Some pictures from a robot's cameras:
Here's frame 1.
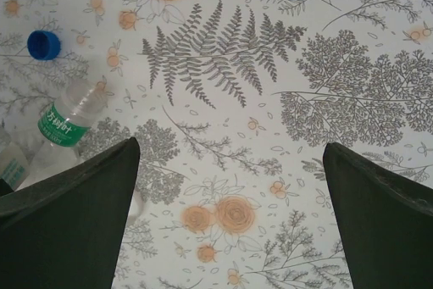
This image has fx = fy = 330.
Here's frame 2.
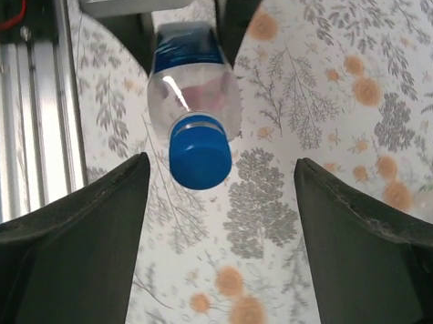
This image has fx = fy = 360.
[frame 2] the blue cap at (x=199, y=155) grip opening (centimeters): 2.9
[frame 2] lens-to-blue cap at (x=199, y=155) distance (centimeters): 16.7
